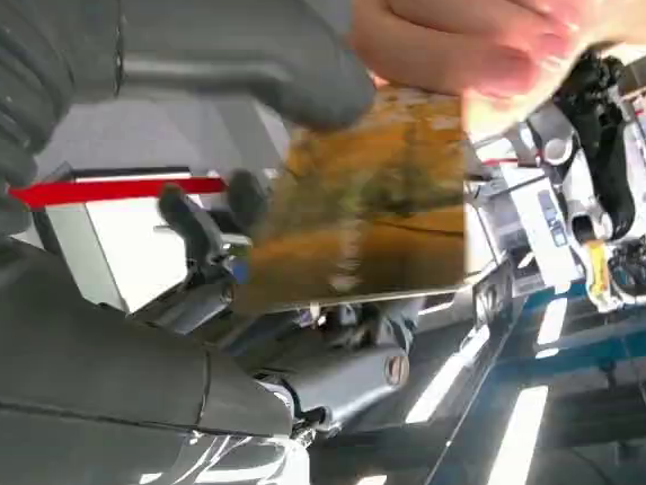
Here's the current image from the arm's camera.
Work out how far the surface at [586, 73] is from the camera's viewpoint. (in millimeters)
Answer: It's roughly 1655 millimeters from the lens.
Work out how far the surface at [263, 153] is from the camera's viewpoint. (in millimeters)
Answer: It's roughly 1370 millimeters from the lens.
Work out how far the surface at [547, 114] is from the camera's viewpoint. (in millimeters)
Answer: It's roughly 1576 millimeters from the lens.
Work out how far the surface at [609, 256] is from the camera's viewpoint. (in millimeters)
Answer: It's roughly 1732 millimeters from the lens.
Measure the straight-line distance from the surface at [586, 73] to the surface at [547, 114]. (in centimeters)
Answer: roughly 26.2 centimeters
